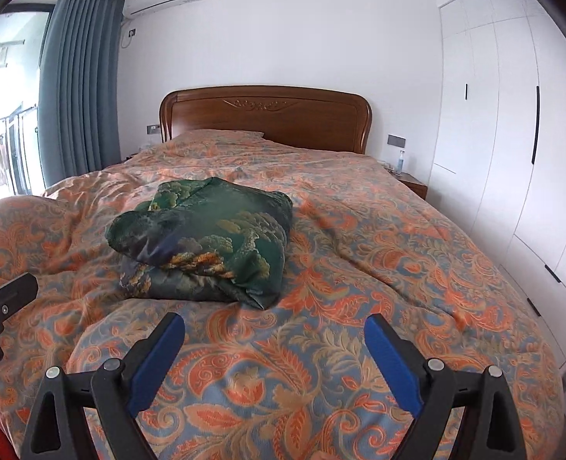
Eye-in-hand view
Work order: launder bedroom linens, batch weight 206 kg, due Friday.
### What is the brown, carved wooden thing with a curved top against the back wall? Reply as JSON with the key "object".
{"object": "headboard"}

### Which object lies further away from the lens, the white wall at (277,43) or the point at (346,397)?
The white wall at (277,43)

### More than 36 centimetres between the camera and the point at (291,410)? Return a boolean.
False

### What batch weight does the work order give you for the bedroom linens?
The work order gives a batch weight of 206 kg.

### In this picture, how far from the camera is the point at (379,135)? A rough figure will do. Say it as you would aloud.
One hundred eighty-six centimetres

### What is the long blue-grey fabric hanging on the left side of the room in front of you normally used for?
It is a curtain, used to cover the window or glass door and block light or give privacy.

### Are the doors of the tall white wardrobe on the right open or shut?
The wardrobe doors are shut.

